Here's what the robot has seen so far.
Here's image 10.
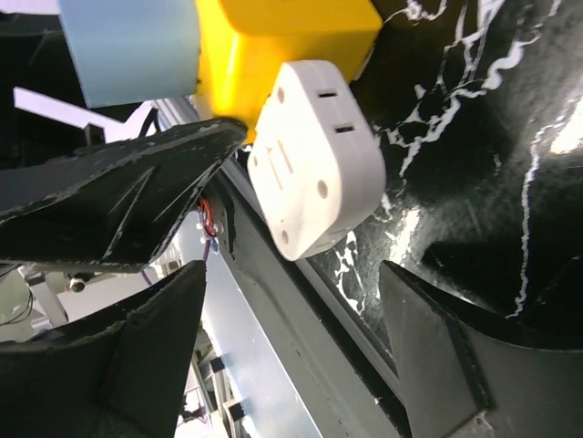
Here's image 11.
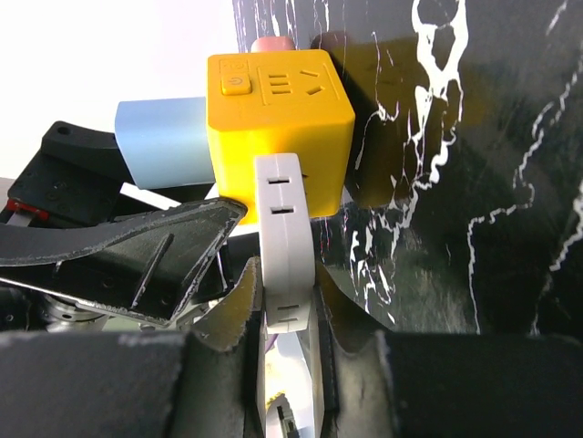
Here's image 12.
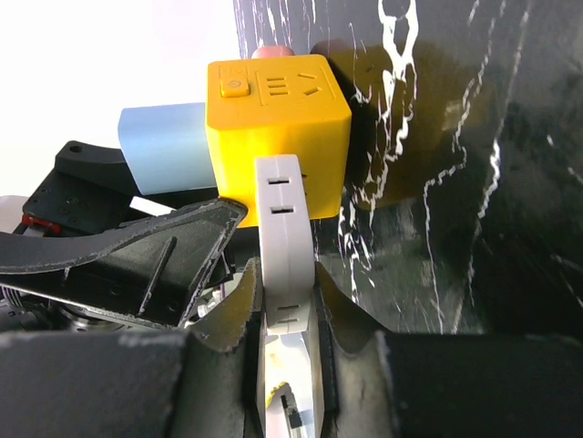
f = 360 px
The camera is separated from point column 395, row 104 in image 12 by 11.9 cm.
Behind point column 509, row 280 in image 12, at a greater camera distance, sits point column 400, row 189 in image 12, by 4.4 cm.
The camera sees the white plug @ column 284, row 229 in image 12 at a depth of 10.9 cm.
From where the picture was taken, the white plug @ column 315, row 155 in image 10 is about 10.7 cm away.
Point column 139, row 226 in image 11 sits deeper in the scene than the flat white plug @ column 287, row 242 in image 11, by 5.3 cm.
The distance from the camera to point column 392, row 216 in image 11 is 13.7 cm.
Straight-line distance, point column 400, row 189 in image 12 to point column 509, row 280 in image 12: 5.2 cm.
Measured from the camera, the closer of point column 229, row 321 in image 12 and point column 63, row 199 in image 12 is point column 229, row 321 in image 12.
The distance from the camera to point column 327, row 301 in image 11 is 9.9 cm.
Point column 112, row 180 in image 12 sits 22.9 cm from the camera.
